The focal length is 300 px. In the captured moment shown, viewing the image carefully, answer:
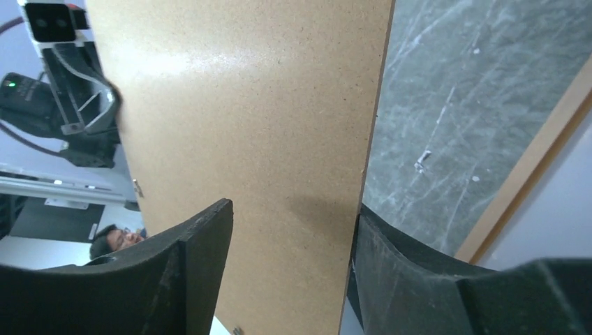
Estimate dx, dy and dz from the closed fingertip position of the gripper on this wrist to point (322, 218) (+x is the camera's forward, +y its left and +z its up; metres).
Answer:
(-0.008, -0.016, -0.006)

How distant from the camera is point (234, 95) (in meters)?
0.161

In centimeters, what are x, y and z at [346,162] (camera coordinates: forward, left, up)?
(12.1, -1.8, 0.1)

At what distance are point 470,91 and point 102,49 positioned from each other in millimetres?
380

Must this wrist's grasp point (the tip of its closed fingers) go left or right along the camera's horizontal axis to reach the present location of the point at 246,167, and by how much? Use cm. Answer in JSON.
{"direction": "left", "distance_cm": 2.6}

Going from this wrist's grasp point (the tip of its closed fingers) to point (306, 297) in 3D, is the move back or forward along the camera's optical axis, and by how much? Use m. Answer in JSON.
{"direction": "forward", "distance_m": 0.023}

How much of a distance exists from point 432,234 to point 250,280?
224mm

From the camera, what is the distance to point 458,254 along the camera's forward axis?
28.5cm

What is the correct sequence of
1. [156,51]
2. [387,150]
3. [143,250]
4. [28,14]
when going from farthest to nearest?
1. [387,150]
2. [28,14]
3. [156,51]
4. [143,250]

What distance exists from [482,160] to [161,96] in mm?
298

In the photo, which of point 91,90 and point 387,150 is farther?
point 387,150

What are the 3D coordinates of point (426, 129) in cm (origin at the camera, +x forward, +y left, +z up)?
(38.3, -15.9, 4.7)

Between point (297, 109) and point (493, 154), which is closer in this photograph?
point (297, 109)

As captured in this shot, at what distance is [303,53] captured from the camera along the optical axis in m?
0.119

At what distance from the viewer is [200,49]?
17.0cm

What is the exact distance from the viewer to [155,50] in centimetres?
21.2

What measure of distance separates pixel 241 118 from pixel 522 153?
248mm

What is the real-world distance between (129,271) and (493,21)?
38.9 centimetres

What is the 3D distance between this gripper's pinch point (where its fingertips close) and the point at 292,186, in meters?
0.009

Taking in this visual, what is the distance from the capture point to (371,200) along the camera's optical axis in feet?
1.544

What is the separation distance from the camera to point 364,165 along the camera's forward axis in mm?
115

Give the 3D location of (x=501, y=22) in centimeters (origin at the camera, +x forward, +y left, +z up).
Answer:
(30.7, -20.5, 14.7)

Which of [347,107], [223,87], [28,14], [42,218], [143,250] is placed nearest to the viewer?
[143,250]

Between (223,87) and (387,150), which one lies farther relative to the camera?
(387,150)

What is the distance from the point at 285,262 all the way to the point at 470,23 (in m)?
0.346

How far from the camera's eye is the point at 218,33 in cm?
15.3

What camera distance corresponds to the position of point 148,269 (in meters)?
0.067
